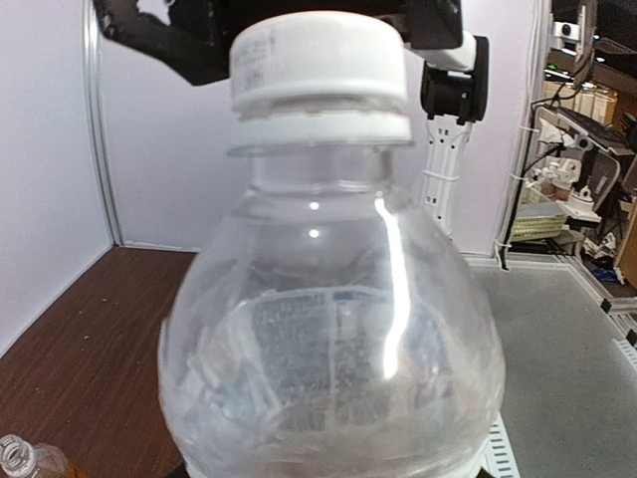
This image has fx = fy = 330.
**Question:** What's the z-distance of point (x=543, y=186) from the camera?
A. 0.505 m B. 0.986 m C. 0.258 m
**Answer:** B.

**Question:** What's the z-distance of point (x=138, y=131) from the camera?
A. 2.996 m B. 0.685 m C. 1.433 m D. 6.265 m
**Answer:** B.

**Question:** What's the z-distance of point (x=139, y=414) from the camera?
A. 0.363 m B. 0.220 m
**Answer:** A.

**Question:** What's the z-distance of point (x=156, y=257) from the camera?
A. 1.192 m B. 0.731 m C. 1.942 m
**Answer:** B.

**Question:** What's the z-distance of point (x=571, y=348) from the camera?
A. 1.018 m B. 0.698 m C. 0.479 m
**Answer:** C.

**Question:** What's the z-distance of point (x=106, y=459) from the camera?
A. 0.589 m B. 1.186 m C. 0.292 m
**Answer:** C.

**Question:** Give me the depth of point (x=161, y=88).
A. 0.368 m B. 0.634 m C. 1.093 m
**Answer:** B.

